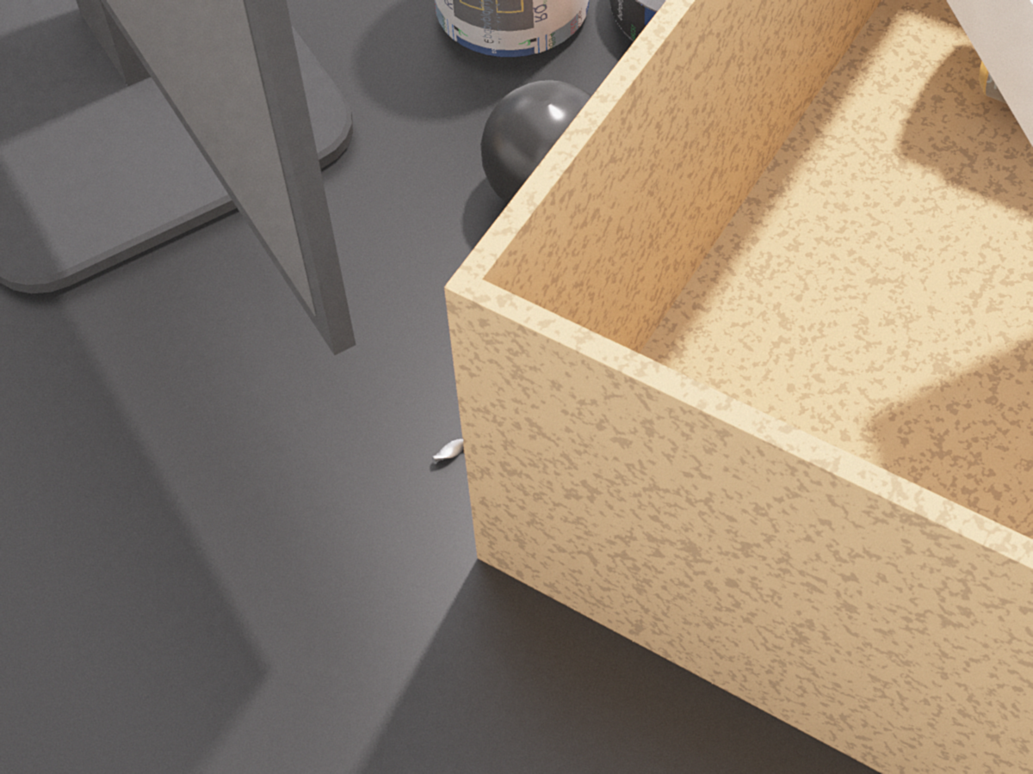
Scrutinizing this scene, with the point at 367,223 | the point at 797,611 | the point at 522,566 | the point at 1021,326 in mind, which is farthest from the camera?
the point at 367,223

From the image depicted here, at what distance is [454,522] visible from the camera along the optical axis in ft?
2.170

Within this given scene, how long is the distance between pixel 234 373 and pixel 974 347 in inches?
11.64

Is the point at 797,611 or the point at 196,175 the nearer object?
the point at 797,611

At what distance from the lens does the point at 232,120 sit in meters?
0.538

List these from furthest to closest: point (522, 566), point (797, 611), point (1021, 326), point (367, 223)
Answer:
point (367, 223), point (1021, 326), point (522, 566), point (797, 611)

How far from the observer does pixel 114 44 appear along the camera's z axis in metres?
0.755

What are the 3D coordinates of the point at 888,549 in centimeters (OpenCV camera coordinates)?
(10.4, 4.5, 48.6)

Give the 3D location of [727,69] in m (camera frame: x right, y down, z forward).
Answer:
(0.077, -0.116, 0.635)

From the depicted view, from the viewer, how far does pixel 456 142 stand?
2.511 feet

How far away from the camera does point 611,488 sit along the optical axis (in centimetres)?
54.9

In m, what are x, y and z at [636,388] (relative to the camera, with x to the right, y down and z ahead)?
(0.034, 0.000, 0.494)

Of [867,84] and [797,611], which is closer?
[797,611]

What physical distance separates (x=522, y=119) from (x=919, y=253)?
173mm

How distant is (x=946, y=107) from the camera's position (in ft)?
2.498

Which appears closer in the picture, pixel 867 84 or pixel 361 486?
pixel 361 486

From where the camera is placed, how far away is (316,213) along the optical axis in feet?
1.685

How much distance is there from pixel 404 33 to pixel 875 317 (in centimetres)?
25.8

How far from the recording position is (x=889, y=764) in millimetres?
592

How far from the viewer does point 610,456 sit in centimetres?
53.3

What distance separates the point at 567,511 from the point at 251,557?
142 mm

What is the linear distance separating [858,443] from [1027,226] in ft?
0.430

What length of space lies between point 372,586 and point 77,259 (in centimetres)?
19.7
